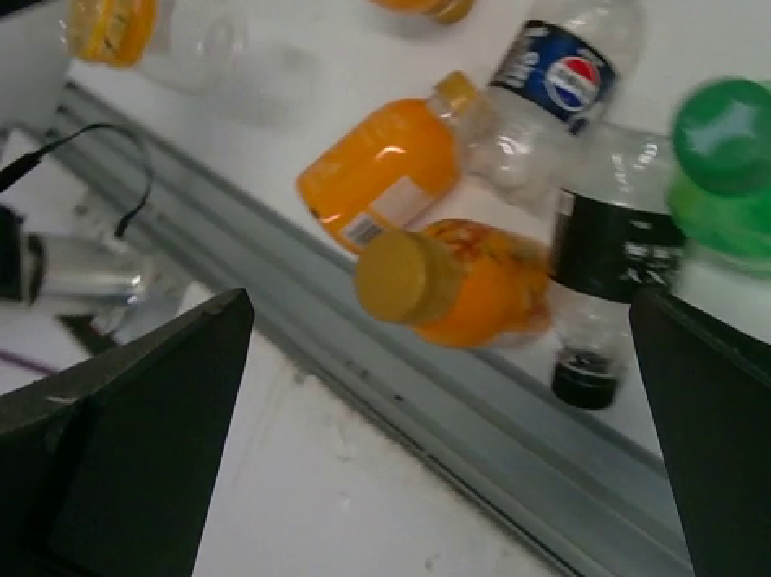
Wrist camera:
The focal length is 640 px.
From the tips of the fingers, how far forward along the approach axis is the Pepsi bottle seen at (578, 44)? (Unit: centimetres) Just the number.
18.5
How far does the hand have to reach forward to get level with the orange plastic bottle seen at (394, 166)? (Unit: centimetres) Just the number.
17.0
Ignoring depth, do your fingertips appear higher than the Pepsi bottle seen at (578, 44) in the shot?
no
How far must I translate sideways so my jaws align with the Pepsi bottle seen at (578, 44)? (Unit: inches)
2.7 right
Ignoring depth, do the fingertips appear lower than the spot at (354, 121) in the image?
yes
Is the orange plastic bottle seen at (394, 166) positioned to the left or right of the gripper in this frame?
left
